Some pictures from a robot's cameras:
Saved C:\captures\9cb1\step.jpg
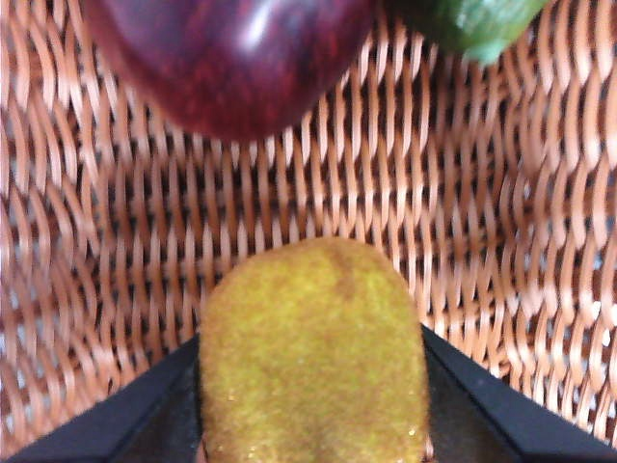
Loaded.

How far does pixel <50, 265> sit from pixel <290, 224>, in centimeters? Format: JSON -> {"value_cm": 7.0}
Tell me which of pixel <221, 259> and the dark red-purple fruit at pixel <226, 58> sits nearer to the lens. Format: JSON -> {"value": "dark red-purple fruit at pixel <226, 58>"}
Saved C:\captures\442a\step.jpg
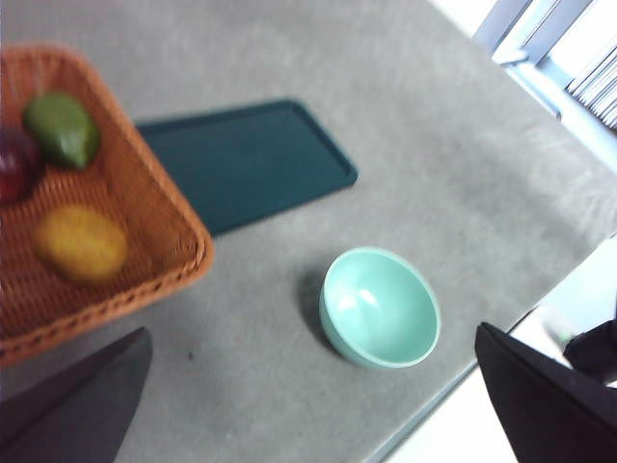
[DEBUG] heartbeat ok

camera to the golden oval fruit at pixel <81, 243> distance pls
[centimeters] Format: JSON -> {"value_cm": 33.3}
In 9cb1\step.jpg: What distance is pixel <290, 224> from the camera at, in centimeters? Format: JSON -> {"value_cm": 13.8}
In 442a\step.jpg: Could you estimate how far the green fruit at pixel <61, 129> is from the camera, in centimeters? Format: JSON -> {"value_cm": 38.1}
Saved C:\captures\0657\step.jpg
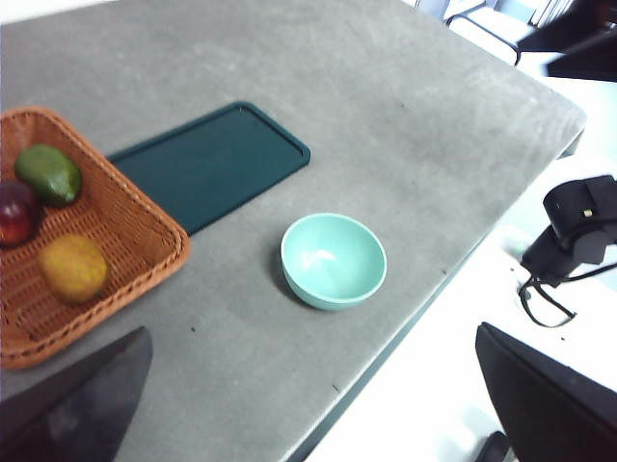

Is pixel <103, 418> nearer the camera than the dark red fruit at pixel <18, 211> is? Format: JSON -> {"value": true}
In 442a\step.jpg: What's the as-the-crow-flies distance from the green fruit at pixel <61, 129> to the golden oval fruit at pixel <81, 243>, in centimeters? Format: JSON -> {"value_cm": 11.7}
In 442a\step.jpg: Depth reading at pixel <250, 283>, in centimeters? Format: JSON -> {"value_cm": 43.3}
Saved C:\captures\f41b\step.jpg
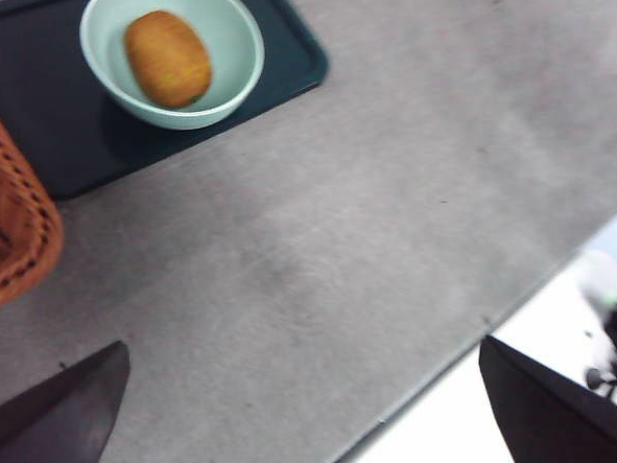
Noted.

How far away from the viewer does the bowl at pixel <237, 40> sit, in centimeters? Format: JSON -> {"value_cm": 37.0}
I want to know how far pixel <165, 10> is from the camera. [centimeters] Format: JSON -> {"value_cm": 36.3}
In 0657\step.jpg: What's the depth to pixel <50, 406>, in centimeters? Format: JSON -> {"value_cm": 8.2}
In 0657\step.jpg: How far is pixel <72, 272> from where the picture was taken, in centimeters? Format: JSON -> {"value_cm": 41.1}
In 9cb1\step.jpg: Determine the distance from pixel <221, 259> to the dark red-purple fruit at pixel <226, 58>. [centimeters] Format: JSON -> {"value_cm": 7.1}
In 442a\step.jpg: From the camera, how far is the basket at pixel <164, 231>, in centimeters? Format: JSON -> {"value_cm": 38.4}
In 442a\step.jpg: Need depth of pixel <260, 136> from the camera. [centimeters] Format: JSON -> {"value_cm": 55.3}
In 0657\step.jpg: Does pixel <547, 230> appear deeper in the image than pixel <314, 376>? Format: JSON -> {"value": true}
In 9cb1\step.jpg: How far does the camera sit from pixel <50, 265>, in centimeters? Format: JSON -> {"value_cm": 12.7}
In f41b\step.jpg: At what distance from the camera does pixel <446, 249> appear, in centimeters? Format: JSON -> {"value_cm": 40.8}
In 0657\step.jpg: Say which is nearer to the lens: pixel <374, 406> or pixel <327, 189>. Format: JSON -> {"value": "pixel <374, 406>"}
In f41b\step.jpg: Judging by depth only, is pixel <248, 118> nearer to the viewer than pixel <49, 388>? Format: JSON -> {"value": false}
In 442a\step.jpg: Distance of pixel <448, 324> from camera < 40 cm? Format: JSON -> {"value": false}
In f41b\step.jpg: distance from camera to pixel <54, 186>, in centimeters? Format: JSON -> {"value_cm": 33.0}
